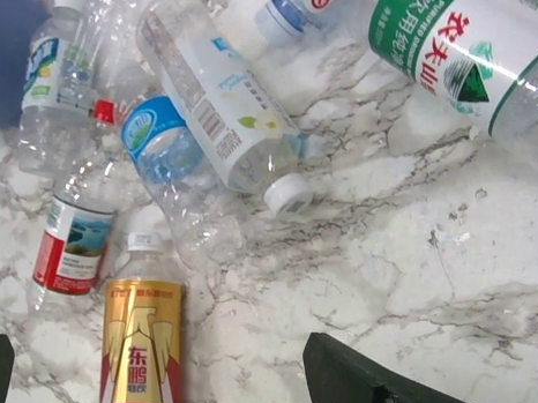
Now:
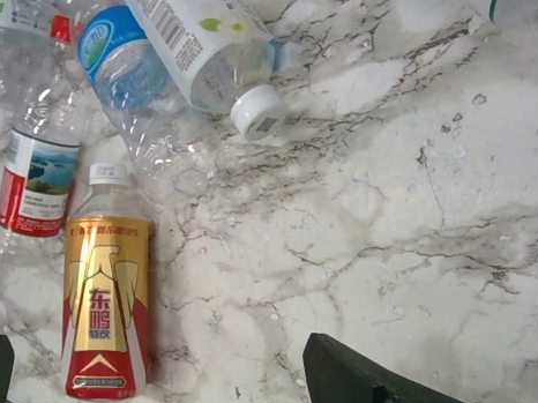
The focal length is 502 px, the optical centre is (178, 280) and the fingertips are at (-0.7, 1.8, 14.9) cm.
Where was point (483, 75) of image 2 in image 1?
[483, 174]
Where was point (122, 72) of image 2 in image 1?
[165, 154]
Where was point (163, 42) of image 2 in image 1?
[204, 132]
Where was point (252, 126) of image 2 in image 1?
[284, 207]
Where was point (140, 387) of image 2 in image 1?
out of view
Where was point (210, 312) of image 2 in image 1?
[239, 369]
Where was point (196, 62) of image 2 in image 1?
[235, 153]
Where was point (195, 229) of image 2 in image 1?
[225, 292]
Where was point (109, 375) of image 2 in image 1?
out of view
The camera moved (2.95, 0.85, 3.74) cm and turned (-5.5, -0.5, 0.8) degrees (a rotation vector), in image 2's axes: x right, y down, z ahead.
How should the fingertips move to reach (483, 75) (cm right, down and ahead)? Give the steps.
Match in image 1: (483, 174)
Lens distortion: small
With the camera's turn undone = (483, 174) rotated by (5.5, 0.5, -0.8) degrees = (495, 117)
Parallax in y = 117 - 75 = 42 px
Pixels from centre = 117 - 280 = -163 px
Depth = (focal length · move down - pixels from centre · move ahead) / parallax = (502 · 0.85 - (-163) · 3.74) / 42 = (426.7 - (-609.62)) / 42 = 1036.32 / 42 = 24.7 cm
Right of the camera ≈ 15.2 cm
Down from the camera ≈ -10.3 cm
Offset = (right, down, depth) - fingertips = (15.2, -10.3, 24.7) - (-0.7, 1.8, 14.9) = (15.9, -12.1, 9.8) cm
Between the fingers? no
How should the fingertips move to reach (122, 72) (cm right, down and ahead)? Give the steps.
Match in image 1: (165, 154)
Lens distortion: small
With the camera's turn undone = (165, 154) rotated by (5.5, 0.5, -0.8) degrees = (167, 102)
Parallax in x = 167 - 122 = 45 px
Pixels from centre = 167 - 178 = -11 px
Depth = (focal length · move right - pixels from centre · move ahead) / parallax = (502 · 2.95 - (-11) · 3.74) / 45 = (1480.9 - (-41.14)) / 45 = 1522.04 / 45 = 33.8 cm
Right of the camera = (x - centre x) · depth / focal length = (122 - 178) · 33.8 / 502 = -3.8 cm
Down from the camera = (y - centre y) · depth / focal length = (72 - 280) · 33.8 / 502 = -14.0 cm
Offset = (right, down, depth) - fingertips = (-3.8, -14.0, 33.8) - (-0.7, 1.8, 14.9) = (-3.1, -15.8, 18.9) cm
Between the fingers? no
